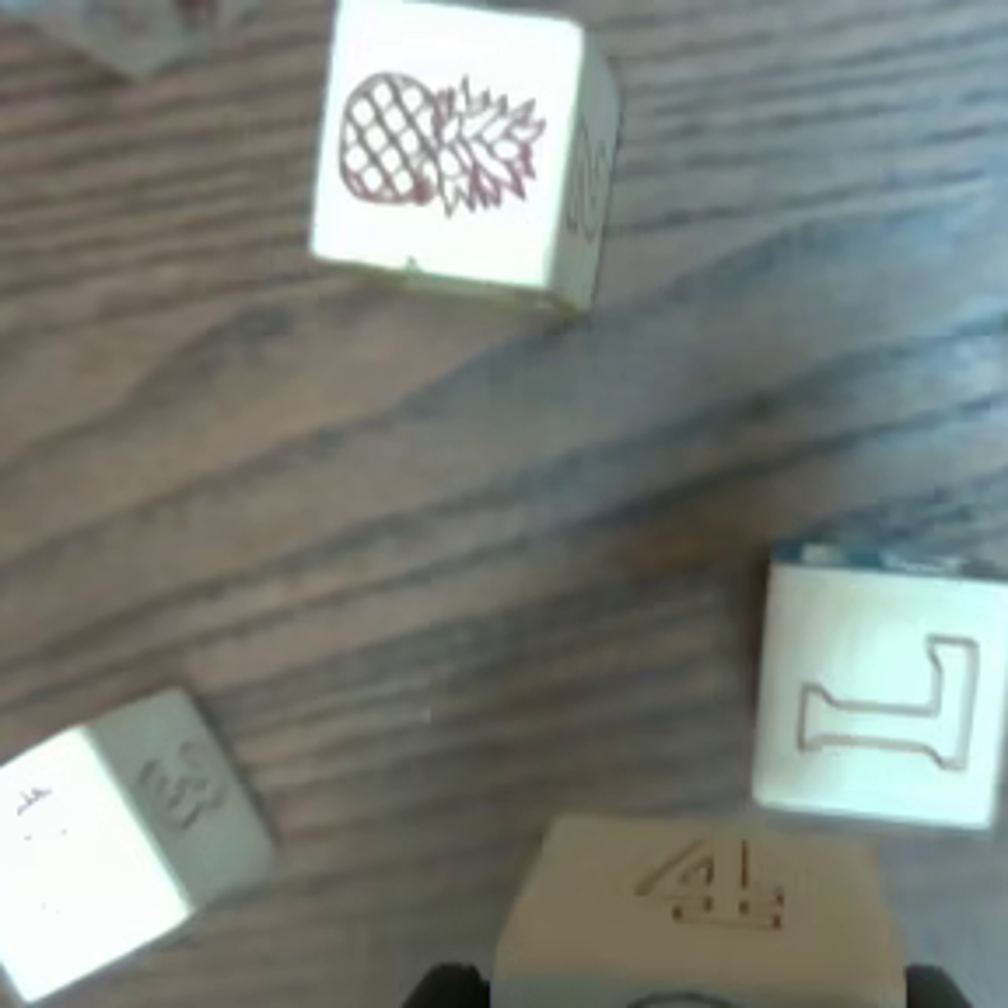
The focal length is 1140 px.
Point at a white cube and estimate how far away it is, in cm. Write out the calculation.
Pixel: (99, 838)
Edges: (42, 742), (156, 939)
Size in the image = sqrt((156 - 42)^2 + (939 - 742)^2) = 228 px
True size: about 3.1 cm
Depth = focal length * true size / size in the image = 1140 * 3.1 / 228 = 15.5 cm
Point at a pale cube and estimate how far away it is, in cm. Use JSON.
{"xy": [698, 978], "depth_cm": 7.9}
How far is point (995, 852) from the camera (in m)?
0.167
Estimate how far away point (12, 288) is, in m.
0.172
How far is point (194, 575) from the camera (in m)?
0.176
